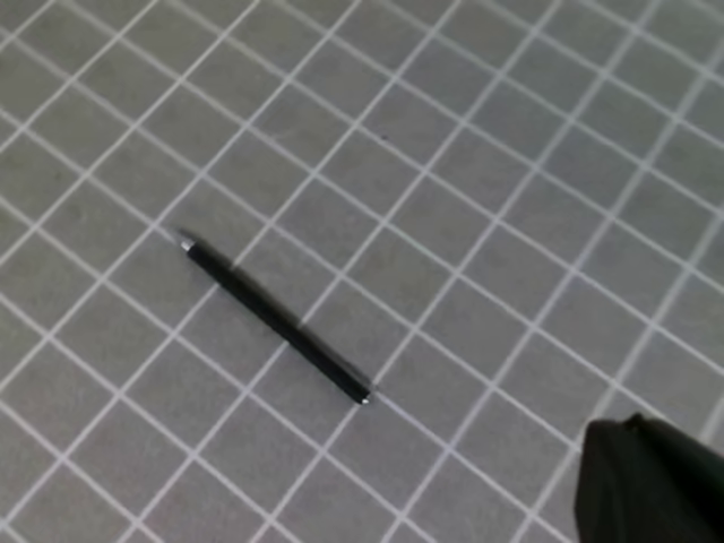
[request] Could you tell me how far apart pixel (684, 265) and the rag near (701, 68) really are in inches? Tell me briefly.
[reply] No rag in view, so I can't say.
